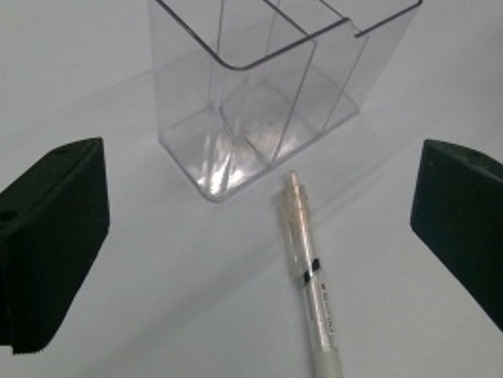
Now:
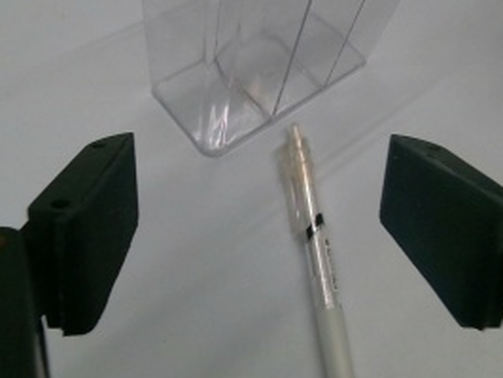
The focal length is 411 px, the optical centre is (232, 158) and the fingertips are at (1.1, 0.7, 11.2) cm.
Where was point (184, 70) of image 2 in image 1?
[189, 118]
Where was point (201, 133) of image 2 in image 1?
[204, 179]
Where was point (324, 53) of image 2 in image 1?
[321, 104]
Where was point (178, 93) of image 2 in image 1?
[183, 140]
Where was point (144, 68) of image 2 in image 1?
[152, 117]
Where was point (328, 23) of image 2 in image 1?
[326, 75]
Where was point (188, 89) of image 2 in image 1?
[192, 136]
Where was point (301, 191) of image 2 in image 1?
[299, 237]
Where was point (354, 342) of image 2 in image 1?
out of view
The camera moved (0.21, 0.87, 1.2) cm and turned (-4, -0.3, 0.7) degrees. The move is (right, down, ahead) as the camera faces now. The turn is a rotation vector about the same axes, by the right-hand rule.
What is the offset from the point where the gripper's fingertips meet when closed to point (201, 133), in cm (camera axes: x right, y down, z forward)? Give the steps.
Same point in image 1: (204, 179)
Lens distortion: small
Without the rotation = (204, 179) rotated by (4, 0.3, -0.7) degrees = (206, 151)
Parallax in y = 151 − 133 = 18 px
Pixels from centre = 151 − 158 = -7 px
Depth = (focal length × move down − pixels from centre × move ahead) ÷ parallax = (411 × 0.87 − (-7) × 1.2) ÷ 18 = (357.57 − (-8.4)) ÷ 18 = 365.97 ÷ 18 = 20.3 cm
Right of the camera = (x − centre x) × depth ÷ focal length = (201 − 232) × 20.3 ÷ 411 = -1.5 cm
Down from the camera = (y − centre y) × depth ÷ focal length = (133 − 158) × 20.3 ÷ 411 = -1.2 cm
Offset = (right, down, depth) − fingertips = (-1.5, -1.2, 20.3) − (1.1, 0.7, 11.2) = (-2.6, -1.9, 9.1) cm
If I closed now, would that point be between the fingertips? no
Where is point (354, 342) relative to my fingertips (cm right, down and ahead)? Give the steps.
Same point in image 1: out of view, so can't triangulate
Estimated depth ≈ 17.6 cm
Right of the camera = (x − centre x) × depth ÷ focal length = (354 − 232) × 17.6 ÷ 411 = 5.2 cm
Down from the camera = (y − centre y) × depth ÷ focal length = (342 − 158) × 17.6 ÷ 411 = 7.9 cm
Offset = (right, down, depth) − fingertips = (5.2, 7.9, 17.6) − (1.1, 0.7, 11.2) = (4.1, 7.2, 6.4) cm
If I closed now, would that point be between the fingertips? no
